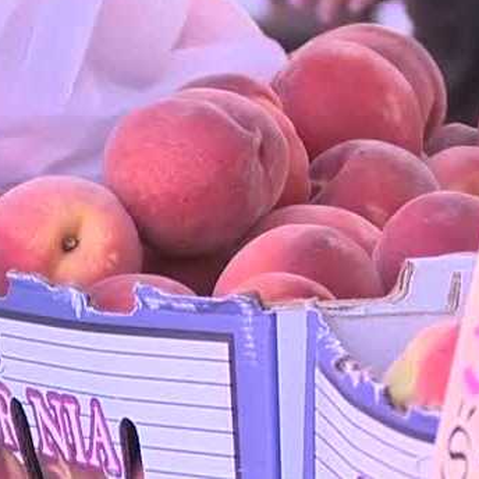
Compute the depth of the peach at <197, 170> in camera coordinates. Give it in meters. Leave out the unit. 1.25
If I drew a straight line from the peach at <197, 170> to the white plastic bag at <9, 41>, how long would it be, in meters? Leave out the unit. 0.15
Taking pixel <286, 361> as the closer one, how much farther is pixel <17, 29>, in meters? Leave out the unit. 0.25
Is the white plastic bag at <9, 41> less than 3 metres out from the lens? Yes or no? yes
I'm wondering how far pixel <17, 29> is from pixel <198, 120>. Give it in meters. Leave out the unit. 0.14
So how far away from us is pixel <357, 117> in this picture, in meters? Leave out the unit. 1.36
